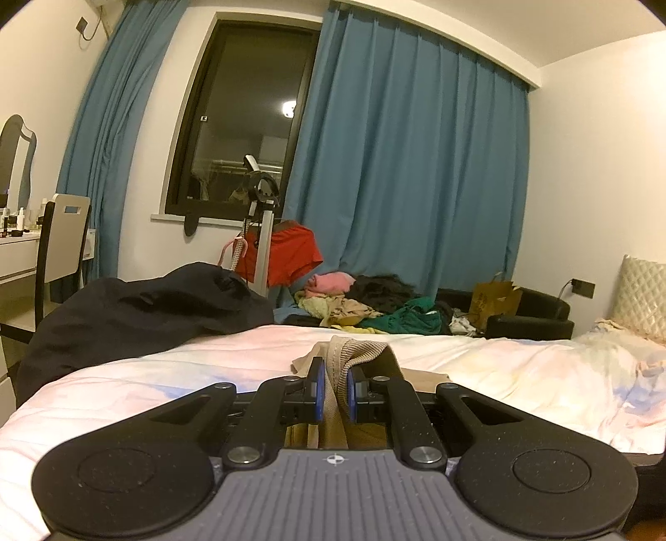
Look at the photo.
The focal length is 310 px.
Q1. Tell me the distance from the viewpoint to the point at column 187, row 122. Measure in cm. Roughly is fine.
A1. approx. 158 cm

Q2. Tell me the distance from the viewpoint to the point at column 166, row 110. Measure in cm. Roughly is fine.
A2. approx. 147 cm

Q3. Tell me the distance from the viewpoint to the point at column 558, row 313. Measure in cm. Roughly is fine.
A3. approx. 144 cm

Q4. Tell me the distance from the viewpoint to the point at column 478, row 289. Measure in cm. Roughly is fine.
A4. approx. 172 cm

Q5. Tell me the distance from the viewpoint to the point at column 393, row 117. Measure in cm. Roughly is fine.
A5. approx. 165 cm

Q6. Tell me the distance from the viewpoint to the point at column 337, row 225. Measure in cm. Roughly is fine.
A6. approx. 168 cm

